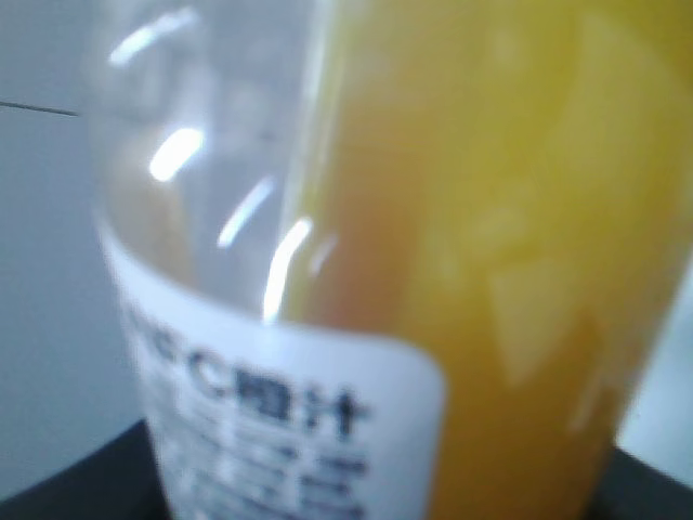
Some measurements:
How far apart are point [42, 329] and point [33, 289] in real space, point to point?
Somewhere around 1.1 inches.
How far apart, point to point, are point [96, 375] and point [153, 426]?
About 12.7 inches.
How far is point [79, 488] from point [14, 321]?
Around 14.3 inches.
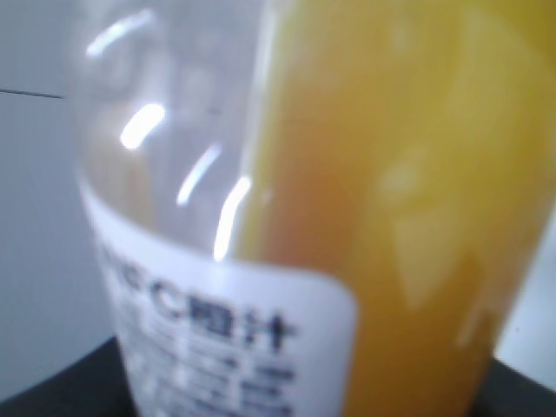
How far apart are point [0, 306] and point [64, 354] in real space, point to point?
Somewhere around 2.7 inches.
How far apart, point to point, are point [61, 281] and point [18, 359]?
About 2.6 inches.
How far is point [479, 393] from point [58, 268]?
Around 14.7 inches.
